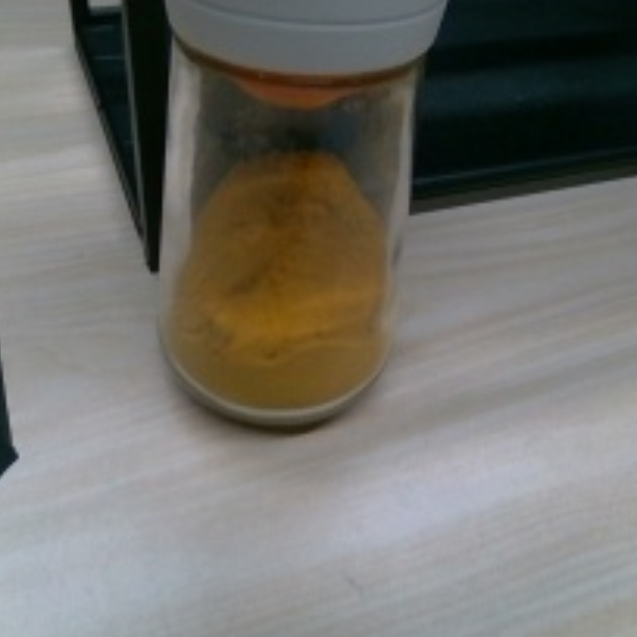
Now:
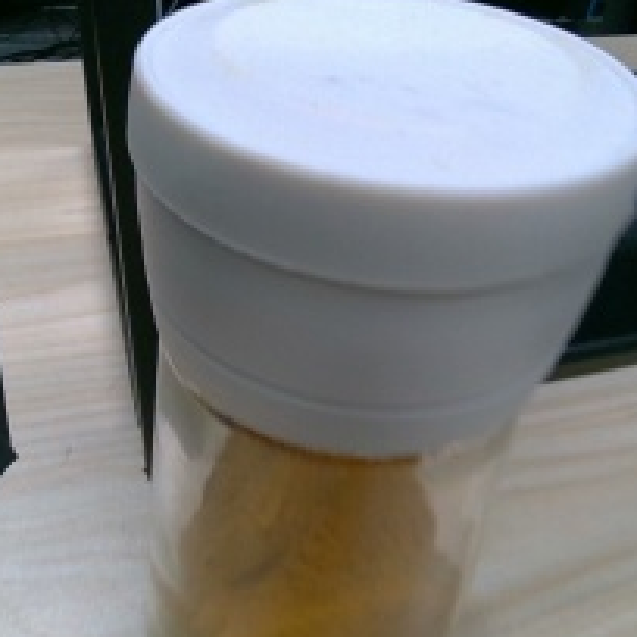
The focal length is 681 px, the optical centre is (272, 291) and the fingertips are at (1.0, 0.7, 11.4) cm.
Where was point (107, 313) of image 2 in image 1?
[103, 165]
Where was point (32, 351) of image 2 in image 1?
[40, 192]
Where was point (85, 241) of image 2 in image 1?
[77, 116]
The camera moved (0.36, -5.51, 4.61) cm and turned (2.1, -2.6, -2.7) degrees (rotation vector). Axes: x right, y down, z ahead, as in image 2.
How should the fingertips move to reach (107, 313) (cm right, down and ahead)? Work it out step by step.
Same point in image 1: (103, 165)
Lens distortion: small
Without the rotation = (103, 165) rotated by (-2.1, 2.6, 2.7) degrees = (142, 185)
Parallax in y = 185 - 313 = -128 px
Pixels from centre = 185 - 291 = -106 px
Depth = (focal length * move down - pixels from centre * move ahead) / parallax = (681 * (-5.51) - (-106) * 4.61) / (-128) = (-3752.31 - (-488.66)) / (-128) = -3263.65 / (-128) = 25.5 cm
Right of the camera = (x - centre x) * depth / focal length = (107 - 272) * 25.5 / 681 = -6.2 cm
Down from the camera = (y - centre y) * depth / focal length = (313 - 291) * 25.5 / 681 = 0.8 cm
From the fingertips = (right, down, depth) - fingertips = (-6.2, 0.8, 25.5) - (1.0, 0.7, 11.4) = (-7.2, 0.1, 14.1) cm
If I closed now, would that point be between the fingertips? no
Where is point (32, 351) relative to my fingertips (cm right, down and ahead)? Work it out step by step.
Same point in image 1: (40, 192)
Lens distortion: small
Without the rotation = (40, 192) rotated by (-2.1, 2.6, 2.7) degrees = (79, 209)
Parallax in y = 209 - 351 = -142 px
Pixels from centre = 209 - 291 = -82 px
Depth = (focal length * move down - pixels from centre * move ahead) / parallax = (681 * (-5.51) - (-82) * 4.61) / (-142) = (-3752.31 - (-378.02)) / (-142) = -3374.29 / (-142) = 23.8 cm
Right of the camera = (x - centre x) * depth / focal length = (32 - 272) * 23.8 / 681 = -8.4 cm
Down from the camera = (y - centre y) * depth / focal length = (351 - 291) * 23.8 / 681 = 2.1 cm
From the fingertips = (right, down, depth) - fingertips = (-8.4, 2.1, 23.8) - (1.0, 0.7, 11.4) = (-9.4, 1.4, 12.4) cm
If I closed now, would that point be between the fingertips? no
